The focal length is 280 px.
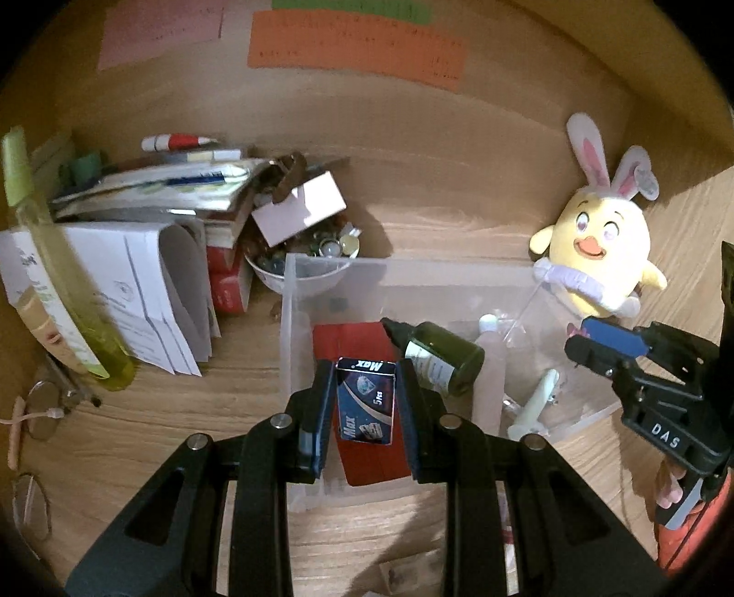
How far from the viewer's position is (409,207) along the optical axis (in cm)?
31.4

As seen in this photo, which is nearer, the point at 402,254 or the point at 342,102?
the point at 342,102

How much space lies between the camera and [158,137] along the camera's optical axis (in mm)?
186

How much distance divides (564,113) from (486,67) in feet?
0.444

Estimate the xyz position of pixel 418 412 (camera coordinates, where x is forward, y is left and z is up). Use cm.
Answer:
(8.3, -1.6, -3.7)

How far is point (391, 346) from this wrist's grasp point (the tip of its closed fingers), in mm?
75

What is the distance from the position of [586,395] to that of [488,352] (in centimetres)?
14.7

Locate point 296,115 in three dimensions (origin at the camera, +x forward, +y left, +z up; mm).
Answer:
(221, 66, 170)

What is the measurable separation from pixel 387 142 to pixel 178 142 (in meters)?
0.209

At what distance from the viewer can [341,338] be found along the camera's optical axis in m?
0.205

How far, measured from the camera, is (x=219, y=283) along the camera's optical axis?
20.7 cm

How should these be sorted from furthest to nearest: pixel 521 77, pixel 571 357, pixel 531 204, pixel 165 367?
1. pixel 531 204
2. pixel 521 77
3. pixel 165 367
4. pixel 571 357

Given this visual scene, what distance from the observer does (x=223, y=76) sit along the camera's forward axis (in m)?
0.174

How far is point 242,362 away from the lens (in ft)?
0.699

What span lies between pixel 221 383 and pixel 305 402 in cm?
14.5

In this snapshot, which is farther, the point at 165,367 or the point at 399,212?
the point at 399,212

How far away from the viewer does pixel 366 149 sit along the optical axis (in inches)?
10.20

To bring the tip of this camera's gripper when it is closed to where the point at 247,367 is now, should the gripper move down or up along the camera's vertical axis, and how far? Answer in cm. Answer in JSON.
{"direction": "down", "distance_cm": 2.3}

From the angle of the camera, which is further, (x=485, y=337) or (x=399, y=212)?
(x=399, y=212)

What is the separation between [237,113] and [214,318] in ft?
0.629

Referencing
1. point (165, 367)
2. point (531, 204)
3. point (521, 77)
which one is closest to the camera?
point (165, 367)

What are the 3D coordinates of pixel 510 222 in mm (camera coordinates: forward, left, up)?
(351, -203, 105)

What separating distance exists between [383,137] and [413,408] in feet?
0.848

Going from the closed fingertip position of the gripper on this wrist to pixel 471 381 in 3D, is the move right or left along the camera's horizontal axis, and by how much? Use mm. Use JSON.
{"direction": "right", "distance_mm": 79}

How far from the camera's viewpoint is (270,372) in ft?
0.695

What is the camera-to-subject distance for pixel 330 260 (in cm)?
20.4

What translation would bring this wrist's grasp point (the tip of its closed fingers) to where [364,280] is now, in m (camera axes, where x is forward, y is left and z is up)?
(0.090, 0.001, 0.047)
